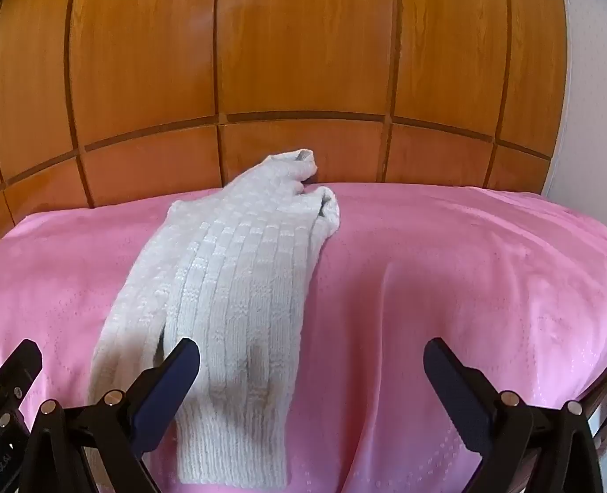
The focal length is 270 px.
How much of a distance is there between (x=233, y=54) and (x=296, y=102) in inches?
6.87

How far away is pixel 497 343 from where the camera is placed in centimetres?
27.9

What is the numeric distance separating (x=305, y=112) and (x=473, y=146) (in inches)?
18.83

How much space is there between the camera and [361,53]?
464 millimetres

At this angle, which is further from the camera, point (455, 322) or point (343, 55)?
point (343, 55)

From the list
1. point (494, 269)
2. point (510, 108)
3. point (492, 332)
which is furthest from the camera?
point (510, 108)

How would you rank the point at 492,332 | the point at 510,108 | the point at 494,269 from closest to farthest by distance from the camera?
1. the point at 492,332
2. the point at 494,269
3. the point at 510,108

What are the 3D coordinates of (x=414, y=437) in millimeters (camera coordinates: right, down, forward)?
(113, 192, 210)

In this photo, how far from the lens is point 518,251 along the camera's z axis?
1.424 ft

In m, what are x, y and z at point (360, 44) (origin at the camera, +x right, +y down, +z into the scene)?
(0.114, -0.428, 0.449)

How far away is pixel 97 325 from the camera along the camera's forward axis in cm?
32.1

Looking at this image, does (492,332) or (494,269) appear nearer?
(492,332)

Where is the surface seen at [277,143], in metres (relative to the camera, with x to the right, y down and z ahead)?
(-0.059, -0.235, 0.589)

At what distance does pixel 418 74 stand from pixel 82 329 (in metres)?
0.821

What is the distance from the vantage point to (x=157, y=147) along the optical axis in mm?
547

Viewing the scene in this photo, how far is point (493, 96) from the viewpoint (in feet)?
1.703

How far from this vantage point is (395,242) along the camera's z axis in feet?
1.464

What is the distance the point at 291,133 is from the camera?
576 mm

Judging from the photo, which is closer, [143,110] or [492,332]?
[492,332]

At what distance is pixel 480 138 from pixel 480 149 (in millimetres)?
35

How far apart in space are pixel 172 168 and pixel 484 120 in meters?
0.824

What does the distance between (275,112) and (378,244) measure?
355 millimetres

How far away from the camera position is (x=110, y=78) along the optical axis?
0.407 m
